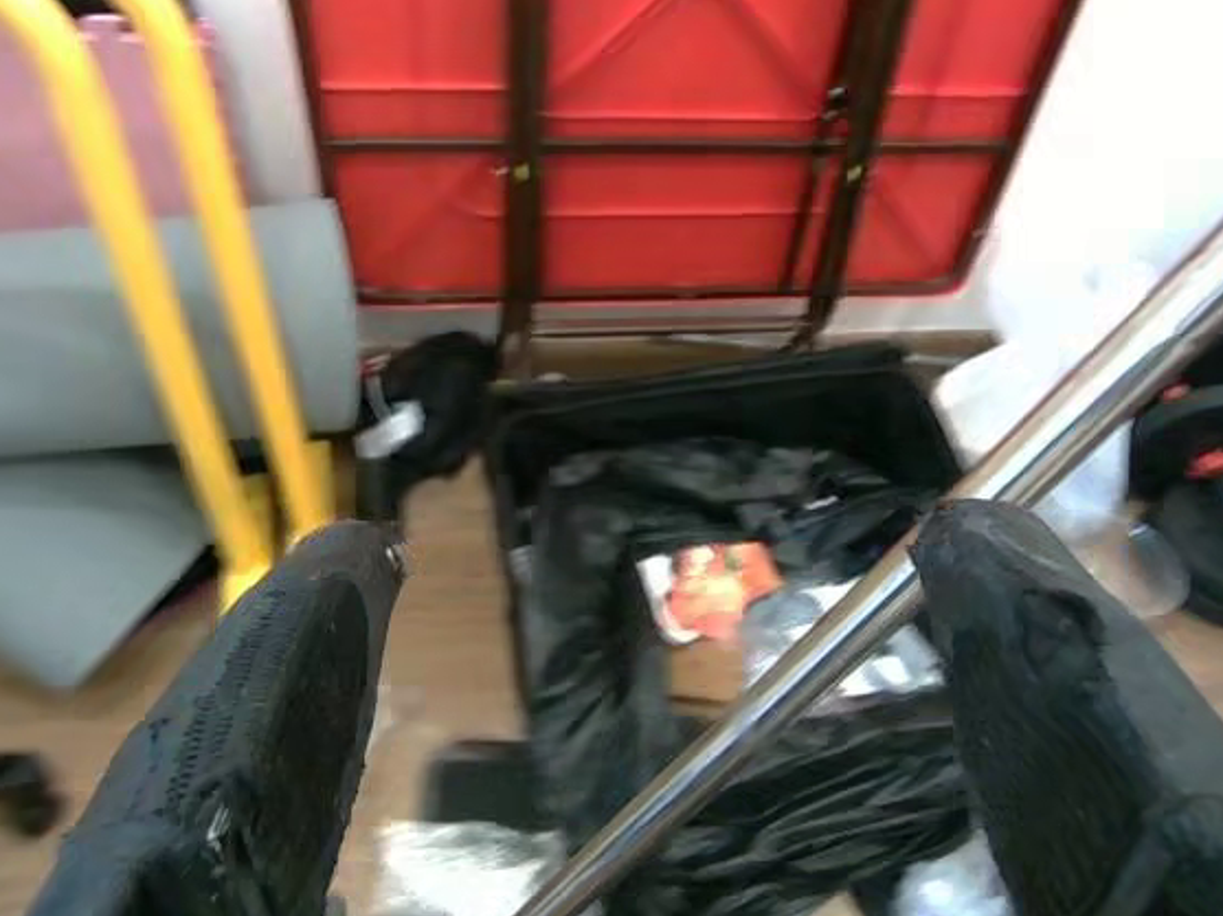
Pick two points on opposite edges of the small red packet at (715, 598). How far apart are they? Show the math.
Actual size ≈ 9.0 cm
Edges: (702, 546), (725, 638)
Size in pixels = √((725 − 702)² + (638 − 546)²) = 95 px
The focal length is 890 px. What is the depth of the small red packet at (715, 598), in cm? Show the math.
Depth = focal length × actual size ÷ size in pixels = 890 × 9.0 ÷ 95 = 84.3 cm
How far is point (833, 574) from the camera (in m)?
0.898
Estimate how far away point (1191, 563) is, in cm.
106.3
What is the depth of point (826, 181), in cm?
104.7
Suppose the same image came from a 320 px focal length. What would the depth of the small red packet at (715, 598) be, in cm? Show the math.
Depth = focal length × actual size ÷ size in pixels = 320 × 9.0 ÷ 95 = 30.3 cm
